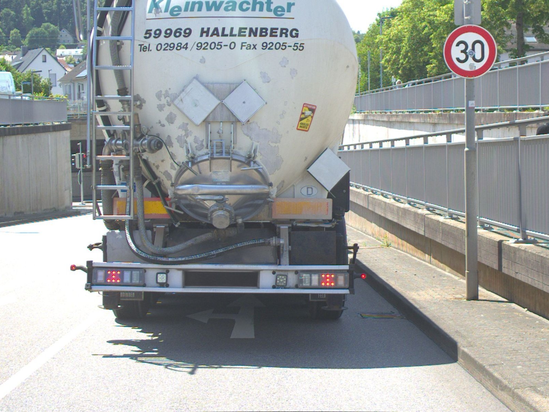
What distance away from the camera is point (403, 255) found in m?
21.6

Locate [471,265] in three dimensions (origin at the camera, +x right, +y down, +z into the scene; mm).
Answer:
(2688, 812, 15997)

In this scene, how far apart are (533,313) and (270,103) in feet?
12.9

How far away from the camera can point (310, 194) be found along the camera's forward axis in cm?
1092

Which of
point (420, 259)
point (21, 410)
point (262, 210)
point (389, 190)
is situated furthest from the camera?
point (389, 190)

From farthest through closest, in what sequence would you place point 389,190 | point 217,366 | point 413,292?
point 389,190 > point 413,292 > point 217,366

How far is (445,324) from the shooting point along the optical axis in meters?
11.6

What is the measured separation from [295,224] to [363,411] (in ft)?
10.3

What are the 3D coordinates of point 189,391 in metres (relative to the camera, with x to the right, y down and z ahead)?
(-0.61, 1.33, 8.50)

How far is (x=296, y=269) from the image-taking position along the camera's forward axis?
415 inches

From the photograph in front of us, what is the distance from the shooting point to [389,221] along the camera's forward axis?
2713 centimetres

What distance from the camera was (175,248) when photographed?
35.4ft

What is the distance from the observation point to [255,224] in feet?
35.3

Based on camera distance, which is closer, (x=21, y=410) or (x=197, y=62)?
(x=21, y=410)

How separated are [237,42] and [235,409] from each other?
11.5ft

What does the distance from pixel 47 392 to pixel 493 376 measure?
3.25 metres

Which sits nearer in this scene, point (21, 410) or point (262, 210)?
point (21, 410)

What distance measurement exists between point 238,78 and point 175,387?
2.81 meters

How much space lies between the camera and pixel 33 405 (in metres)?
8.06

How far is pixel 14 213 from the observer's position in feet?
149

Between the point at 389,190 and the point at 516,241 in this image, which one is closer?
the point at 516,241

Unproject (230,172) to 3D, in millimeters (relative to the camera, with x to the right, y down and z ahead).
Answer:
(-381, -281, 10077)

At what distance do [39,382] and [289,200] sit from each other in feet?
9.95
